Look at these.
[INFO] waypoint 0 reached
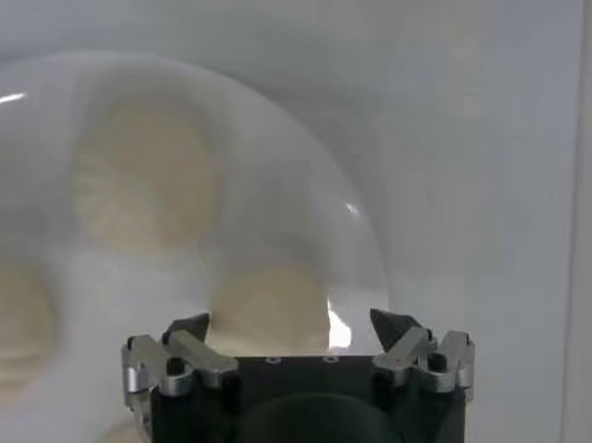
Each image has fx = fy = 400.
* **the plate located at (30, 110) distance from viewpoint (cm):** 19.7
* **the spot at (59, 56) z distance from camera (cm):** 21.1
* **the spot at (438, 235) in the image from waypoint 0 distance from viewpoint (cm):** 30.8
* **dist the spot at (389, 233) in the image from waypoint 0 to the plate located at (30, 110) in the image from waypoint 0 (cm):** 23.5
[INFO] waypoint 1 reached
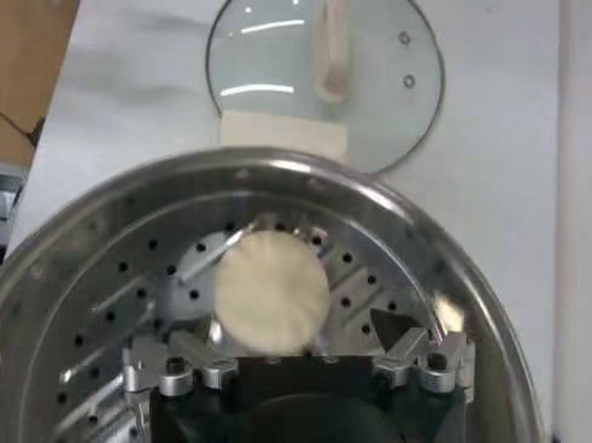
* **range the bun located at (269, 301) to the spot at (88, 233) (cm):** 11.2
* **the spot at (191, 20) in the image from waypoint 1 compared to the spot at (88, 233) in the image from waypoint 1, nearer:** spot at (88, 233) in the image from waypoint 1
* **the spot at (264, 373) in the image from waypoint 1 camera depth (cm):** 15.5
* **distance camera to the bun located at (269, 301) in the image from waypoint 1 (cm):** 22.5
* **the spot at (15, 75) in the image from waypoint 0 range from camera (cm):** 19.0
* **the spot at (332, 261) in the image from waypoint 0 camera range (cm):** 26.8
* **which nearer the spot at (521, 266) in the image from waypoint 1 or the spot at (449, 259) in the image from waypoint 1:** spot at (449, 259) in the image from waypoint 1
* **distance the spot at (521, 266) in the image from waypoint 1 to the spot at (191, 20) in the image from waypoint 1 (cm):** 47.4
